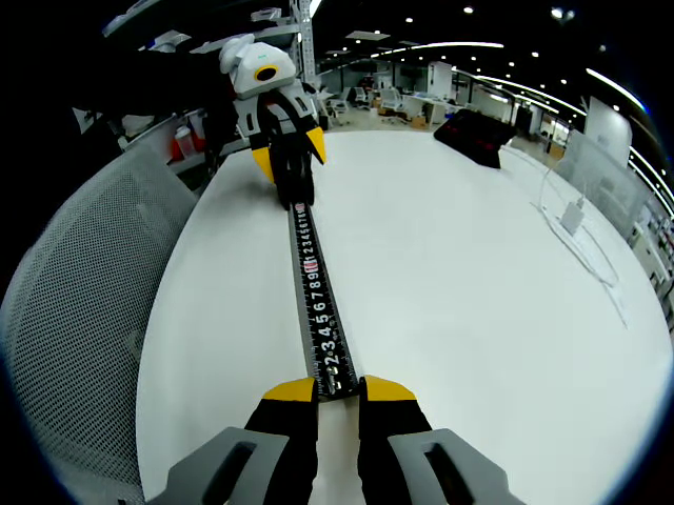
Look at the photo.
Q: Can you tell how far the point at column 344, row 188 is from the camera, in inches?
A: The depth is 11.4 in.
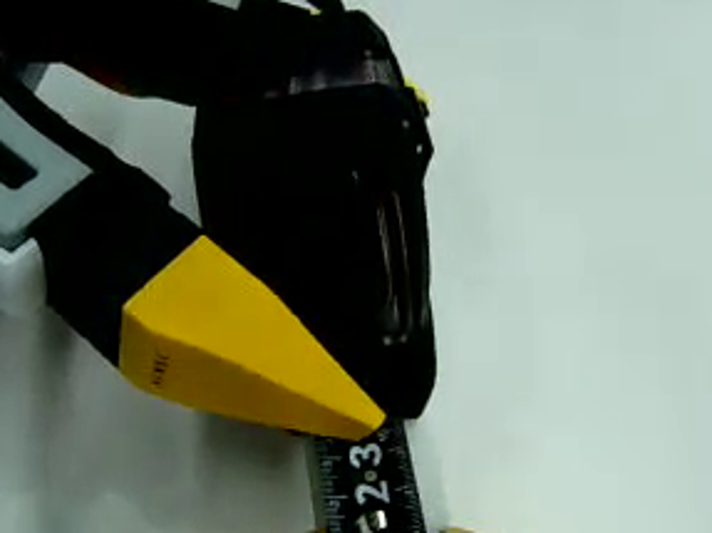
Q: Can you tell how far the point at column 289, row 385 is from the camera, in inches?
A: The depth is 3.6 in.
